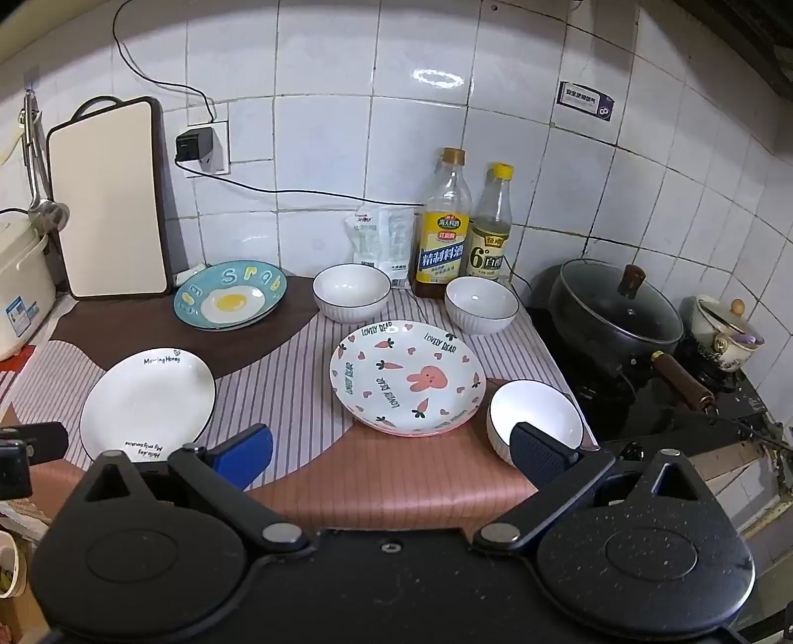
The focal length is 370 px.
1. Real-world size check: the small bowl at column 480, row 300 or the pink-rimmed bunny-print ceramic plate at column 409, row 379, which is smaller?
The small bowl
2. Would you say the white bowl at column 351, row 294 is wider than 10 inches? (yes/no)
No
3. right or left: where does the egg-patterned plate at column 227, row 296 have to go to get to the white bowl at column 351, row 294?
Right
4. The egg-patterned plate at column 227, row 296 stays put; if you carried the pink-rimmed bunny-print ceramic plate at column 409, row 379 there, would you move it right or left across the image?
Left
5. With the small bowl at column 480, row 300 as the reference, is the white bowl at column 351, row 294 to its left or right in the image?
Left
